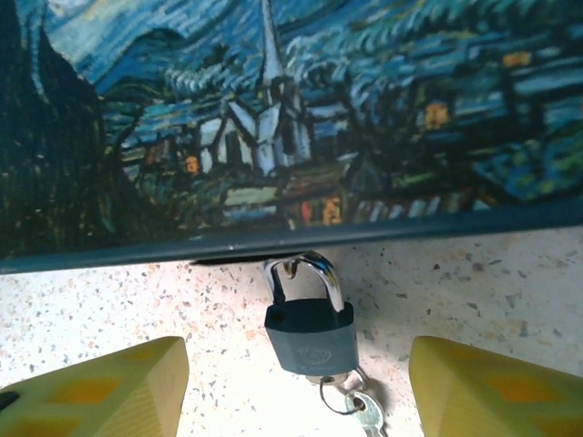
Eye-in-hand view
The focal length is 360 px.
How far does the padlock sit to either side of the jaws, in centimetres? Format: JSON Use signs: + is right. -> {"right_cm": 0.3}
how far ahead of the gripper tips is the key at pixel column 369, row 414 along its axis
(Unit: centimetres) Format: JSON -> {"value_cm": 0.9}
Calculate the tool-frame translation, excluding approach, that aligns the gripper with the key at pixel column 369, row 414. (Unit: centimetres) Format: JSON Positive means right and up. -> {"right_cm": 2.4, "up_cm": -3.7}
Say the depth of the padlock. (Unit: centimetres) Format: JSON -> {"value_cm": 9.4}
